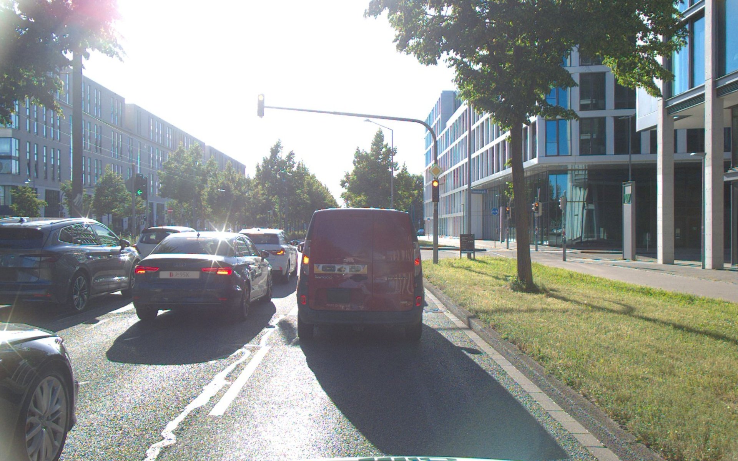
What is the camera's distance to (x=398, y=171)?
219ft

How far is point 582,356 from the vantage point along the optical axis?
6.82 metres

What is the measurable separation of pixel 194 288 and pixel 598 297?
8268 millimetres

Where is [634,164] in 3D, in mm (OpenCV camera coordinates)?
(21342, -4848, 51043)

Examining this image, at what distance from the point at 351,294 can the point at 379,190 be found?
59.1 meters

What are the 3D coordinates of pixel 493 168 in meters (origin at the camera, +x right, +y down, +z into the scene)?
(12.62, -5.89, 65.95)

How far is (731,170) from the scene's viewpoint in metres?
27.7

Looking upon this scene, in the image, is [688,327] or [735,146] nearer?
[688,327]

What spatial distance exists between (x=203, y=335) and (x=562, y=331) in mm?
5026

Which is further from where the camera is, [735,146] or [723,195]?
[735,146]

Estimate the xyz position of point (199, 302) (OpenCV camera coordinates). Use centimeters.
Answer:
(-264, 108, 935)

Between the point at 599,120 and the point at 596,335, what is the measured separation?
44891 mm

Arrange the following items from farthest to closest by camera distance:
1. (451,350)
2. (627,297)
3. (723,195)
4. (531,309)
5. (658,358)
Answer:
(723,195)
(627,297)
(531,309)
(451,350)
(658,358)

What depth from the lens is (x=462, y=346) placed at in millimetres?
8302

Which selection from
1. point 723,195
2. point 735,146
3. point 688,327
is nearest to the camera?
point 688,327

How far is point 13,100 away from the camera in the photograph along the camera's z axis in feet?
50.5

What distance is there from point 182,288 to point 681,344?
696 centimetres

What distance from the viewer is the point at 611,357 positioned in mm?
6739

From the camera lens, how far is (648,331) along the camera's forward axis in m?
8.71

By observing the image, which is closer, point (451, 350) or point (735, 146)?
point (451, 350)

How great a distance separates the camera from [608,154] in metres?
49.2

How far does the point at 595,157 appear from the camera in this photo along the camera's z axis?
49390 mm

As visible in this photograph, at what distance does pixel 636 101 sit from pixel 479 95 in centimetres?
2238
